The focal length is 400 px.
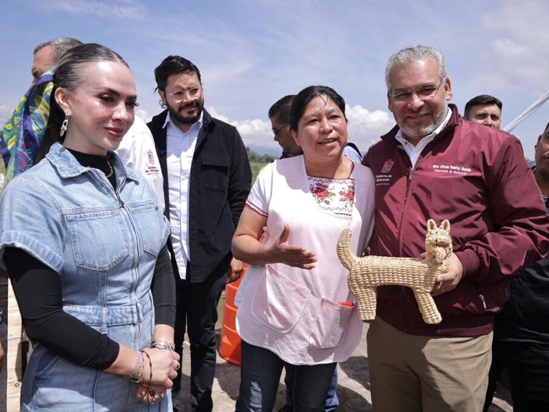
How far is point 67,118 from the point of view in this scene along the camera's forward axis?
4.76ft

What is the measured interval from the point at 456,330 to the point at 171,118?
248 cm

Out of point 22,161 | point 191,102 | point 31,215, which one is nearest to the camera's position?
point 31,215

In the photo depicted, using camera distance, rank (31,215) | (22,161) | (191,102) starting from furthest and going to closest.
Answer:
(191,102), (22,161), (31,215)

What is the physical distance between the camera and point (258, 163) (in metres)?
64.0

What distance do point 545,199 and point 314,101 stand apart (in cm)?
165

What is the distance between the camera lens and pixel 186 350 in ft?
13.7

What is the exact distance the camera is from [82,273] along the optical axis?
52.5 inches

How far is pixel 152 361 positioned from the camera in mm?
1456

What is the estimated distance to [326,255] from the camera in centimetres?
203

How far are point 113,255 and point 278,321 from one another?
1.01m

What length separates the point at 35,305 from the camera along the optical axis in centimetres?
124

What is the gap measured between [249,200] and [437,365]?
4.09 ft

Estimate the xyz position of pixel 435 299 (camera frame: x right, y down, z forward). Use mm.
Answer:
(757, 438, 1864)

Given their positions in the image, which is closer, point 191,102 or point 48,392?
point 48,392

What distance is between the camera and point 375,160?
2.23m

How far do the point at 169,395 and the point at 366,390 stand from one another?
264cm

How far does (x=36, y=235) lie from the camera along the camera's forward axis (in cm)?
123

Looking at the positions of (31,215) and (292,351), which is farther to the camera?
(292,351)

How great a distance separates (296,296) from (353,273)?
38 centimetres

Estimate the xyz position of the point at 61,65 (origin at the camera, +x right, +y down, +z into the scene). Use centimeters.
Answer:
(-78, -51, 143)

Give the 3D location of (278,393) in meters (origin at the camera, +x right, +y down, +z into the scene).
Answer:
(0.04, 1.68, 3.54)

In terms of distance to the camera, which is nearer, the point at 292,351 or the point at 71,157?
the point at 71,157
